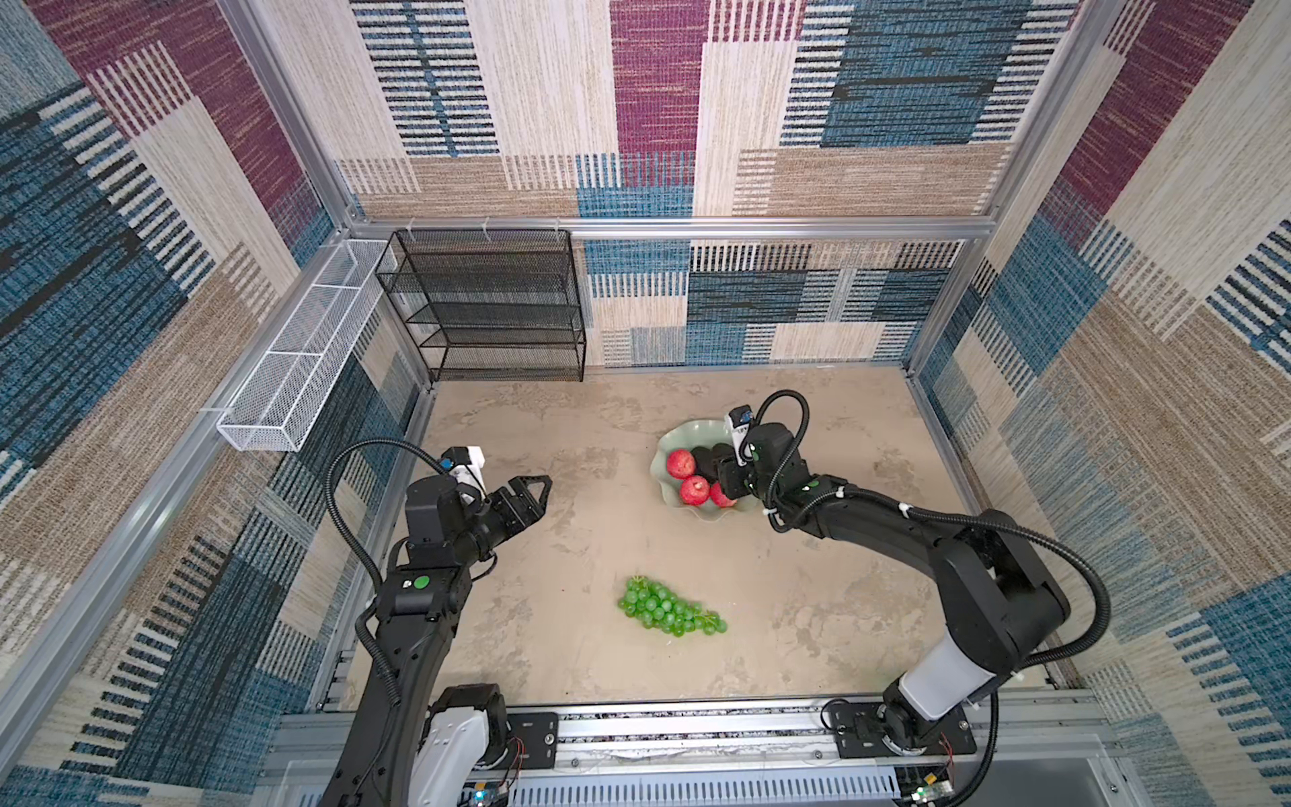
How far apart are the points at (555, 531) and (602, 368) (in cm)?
45.5
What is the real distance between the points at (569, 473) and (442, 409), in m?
0.37
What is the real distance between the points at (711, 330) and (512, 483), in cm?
66.5
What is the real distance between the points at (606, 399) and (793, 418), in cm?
42.5
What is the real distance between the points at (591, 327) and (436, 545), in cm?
70.3
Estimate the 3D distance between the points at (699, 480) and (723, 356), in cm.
40.3
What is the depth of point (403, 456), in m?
1.14
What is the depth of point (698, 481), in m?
0.97
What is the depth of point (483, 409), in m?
1.17
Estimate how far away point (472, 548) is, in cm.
63.2
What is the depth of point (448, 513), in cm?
58.8
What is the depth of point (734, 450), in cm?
83.4
